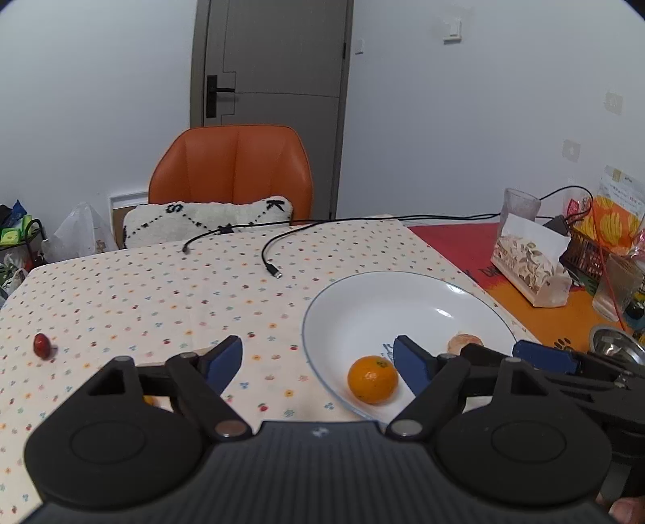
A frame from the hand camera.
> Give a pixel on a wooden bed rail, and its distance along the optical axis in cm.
I'd need a view that shows the wooden bed rail, and this one doesn't.
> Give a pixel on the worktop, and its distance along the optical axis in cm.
<161, 290>, 33.5 cm
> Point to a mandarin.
<373, 379>
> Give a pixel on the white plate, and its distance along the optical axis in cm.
<407, 290>, 32.6 cm
